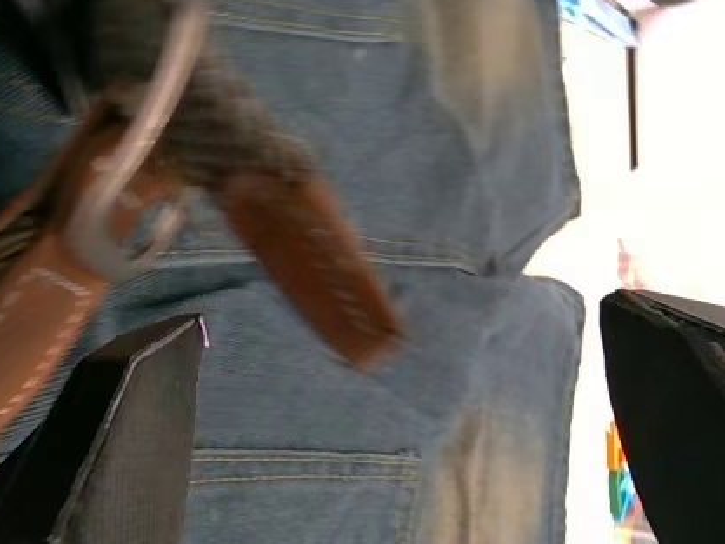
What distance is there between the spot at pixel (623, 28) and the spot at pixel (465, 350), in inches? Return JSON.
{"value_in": 16.9}
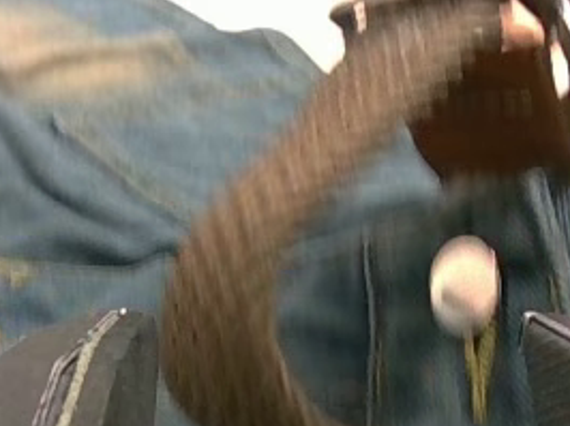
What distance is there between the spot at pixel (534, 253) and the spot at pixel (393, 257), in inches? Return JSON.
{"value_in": 1.5}
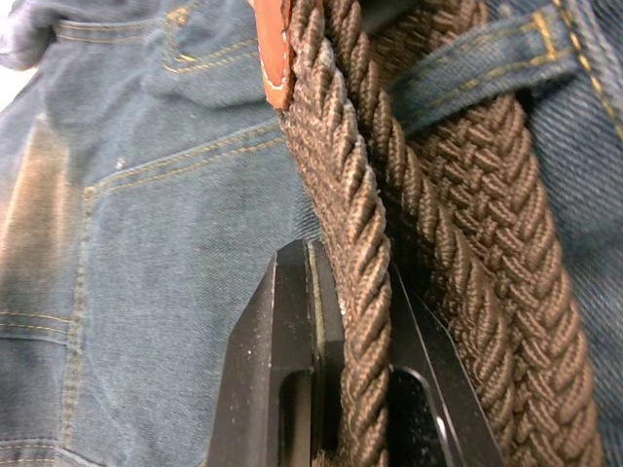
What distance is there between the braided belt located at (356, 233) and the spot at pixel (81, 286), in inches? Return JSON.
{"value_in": 8.1}
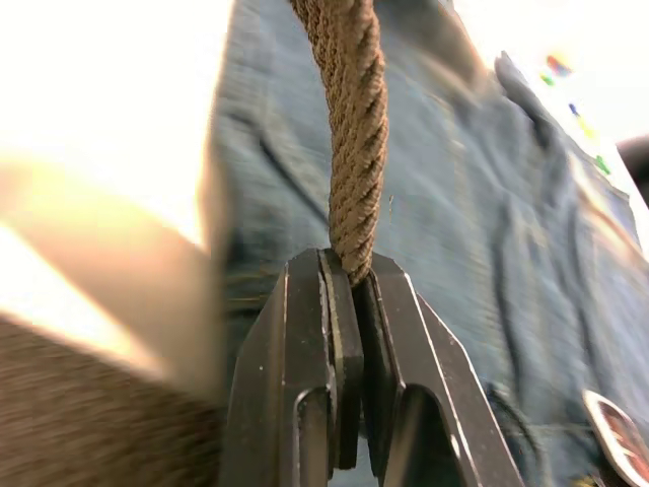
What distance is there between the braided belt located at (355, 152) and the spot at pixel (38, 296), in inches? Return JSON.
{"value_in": 3.2}
